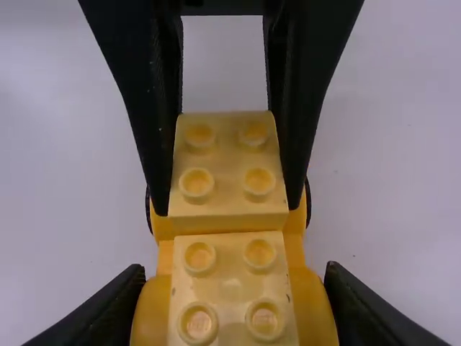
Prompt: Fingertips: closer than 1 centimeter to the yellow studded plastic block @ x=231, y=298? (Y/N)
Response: N

